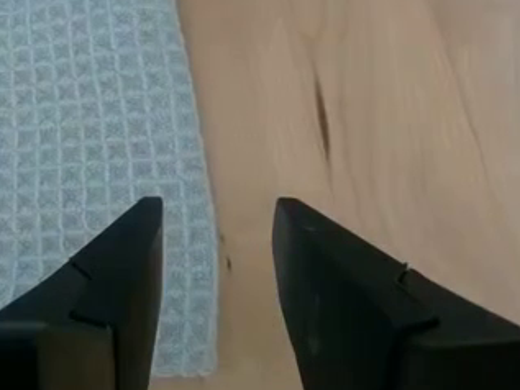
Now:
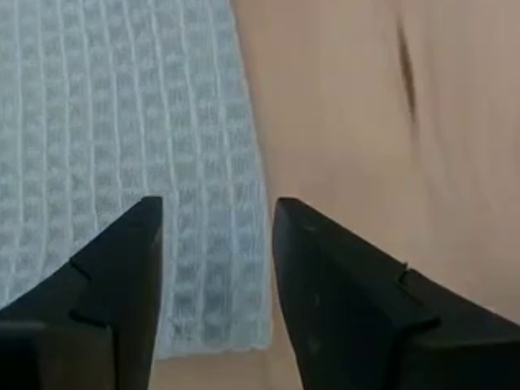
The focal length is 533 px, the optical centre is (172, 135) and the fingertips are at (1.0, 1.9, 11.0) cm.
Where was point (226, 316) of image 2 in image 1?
[179, 344]
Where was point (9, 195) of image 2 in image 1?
out of view
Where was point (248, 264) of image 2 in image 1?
[198, 296]
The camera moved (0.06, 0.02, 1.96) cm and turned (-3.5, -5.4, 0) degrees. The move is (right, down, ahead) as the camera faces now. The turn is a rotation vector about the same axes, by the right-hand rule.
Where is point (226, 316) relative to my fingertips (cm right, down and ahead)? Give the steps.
Same point in image 1: (179, 344)
Lens distortion: small
Corrected for the turn = (179, 344) rotated by (3.5, 5.4, 0) degrees = (229, 308)
Disparity in y = 308 − 316 = -8 px, too small to triangulate
Depth by eye ≈ 13.3 cm
Right of the camera = (x − centre x) × depth / focal length = (226 − 172) × 13.3 / 533 = 1.3 cm
Down from the camera = (y − centre y) × depth / focal length = (316 − 135) × 13.3 / 533 = 4.5 cm
From the fingertips = (right, down, depth) − fingertips = (1.3, 4.5, 13.3) − (1.0, 1.9, 11.0) = (0.3, 2.6, 2.3) cm
Between the fingers? no
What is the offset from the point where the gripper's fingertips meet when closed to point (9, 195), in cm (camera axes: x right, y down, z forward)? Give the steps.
Same point in image 1: out of view, so can't triangulate
Depth by eye ≈ 15.5 cm
Right of the camera = (x − centre x) × depth / focal length = (9 − 172) × 15.5 / 533 = -4.7 cm
Down from the camera = (y − centre y) × depth / focal length = (195 − 135) × 15.5 / 533 = 1.7 cm
From the fingertips = (right, down, depth) − fingertips = (-4.7, 1.7, 15.5) − (1.0, 1.9, 11.0) = (-5.7, -0.2, 4.5) cm
Between the fingers? no
